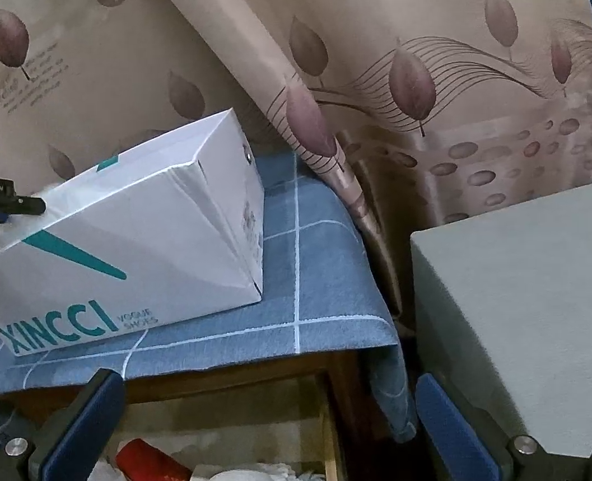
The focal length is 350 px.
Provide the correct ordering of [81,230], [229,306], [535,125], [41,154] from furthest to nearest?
[41,154]
[535,125]
[229,306]
[81,230]

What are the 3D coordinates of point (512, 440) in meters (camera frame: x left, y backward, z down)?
(-0.055, -0.062, 0.047)

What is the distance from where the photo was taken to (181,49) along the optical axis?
1.431 feet

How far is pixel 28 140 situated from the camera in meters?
0.50

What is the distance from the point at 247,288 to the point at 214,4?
29.4 cm

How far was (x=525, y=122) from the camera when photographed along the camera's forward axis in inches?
15.28

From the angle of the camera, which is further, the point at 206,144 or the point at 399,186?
the point at 399,186

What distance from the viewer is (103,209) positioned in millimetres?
196

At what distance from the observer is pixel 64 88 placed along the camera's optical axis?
452mm

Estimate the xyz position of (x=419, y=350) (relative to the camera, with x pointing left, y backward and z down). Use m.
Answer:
(-0.153, -0.389, 0.131)

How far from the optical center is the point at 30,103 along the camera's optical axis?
1.486 feet

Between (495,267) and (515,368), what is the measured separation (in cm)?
10.0

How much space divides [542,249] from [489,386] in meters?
0.14

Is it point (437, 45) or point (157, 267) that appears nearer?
point (157, 267)

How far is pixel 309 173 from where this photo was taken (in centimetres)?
43.3

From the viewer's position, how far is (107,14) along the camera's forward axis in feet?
1.25

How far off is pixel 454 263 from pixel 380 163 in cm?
26.6

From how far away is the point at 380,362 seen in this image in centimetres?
23.1

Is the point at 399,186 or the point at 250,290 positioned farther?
the point at 399,186

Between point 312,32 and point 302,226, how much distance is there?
287 mm

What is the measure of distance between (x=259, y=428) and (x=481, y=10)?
0.60 meters

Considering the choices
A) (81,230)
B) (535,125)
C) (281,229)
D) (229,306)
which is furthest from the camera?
(535,125)

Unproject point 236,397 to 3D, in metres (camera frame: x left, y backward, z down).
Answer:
(0.080, -0.435, 0.215)
